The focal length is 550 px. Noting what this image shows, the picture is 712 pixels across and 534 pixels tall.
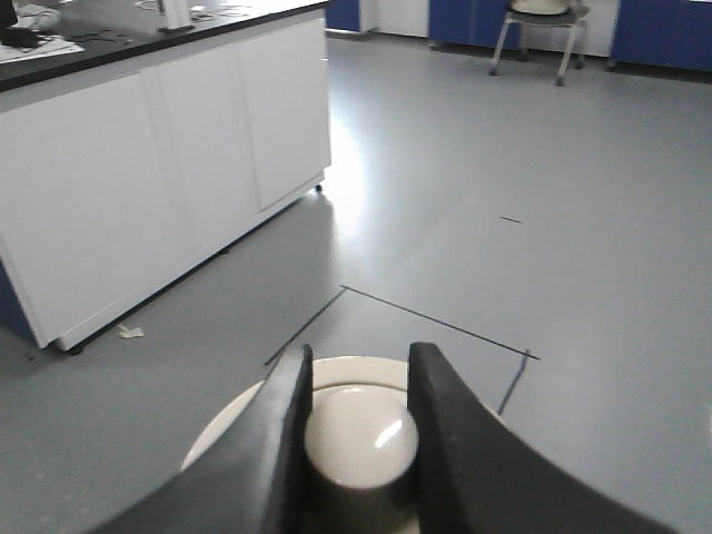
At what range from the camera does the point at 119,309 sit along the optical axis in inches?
66.52

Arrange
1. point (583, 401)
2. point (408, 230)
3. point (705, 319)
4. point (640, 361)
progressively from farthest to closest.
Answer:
point (408, 230), point (705, 319), point (640, 361), point (583, 401)

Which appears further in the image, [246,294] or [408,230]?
[408,230]

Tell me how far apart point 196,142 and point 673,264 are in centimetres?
168.5

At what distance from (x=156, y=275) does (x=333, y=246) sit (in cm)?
64.3

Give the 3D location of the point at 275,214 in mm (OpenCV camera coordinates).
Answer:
(-334, -144, 2311)

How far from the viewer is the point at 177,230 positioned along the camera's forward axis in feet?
5.908

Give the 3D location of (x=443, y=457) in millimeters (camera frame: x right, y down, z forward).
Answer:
(13, 32, 83)

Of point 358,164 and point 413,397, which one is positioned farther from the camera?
point 358,164

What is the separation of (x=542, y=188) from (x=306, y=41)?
3.956 ft

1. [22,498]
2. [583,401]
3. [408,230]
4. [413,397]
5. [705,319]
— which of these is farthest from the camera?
[408,230]

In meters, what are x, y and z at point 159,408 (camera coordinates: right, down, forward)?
(-0.502, 0.414, 1.424)

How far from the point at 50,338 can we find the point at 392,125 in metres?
2.227

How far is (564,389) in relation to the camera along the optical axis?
4.794ft

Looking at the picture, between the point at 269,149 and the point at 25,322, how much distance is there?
3.299 feet

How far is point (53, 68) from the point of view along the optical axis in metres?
1.311

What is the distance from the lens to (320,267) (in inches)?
77.25

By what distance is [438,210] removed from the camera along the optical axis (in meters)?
2.305

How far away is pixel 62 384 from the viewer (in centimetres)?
150.3

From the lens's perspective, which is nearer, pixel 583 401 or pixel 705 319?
pixel 583 401

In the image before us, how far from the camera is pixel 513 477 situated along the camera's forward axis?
0.070 m

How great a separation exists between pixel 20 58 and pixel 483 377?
4.698ft

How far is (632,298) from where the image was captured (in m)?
1.786
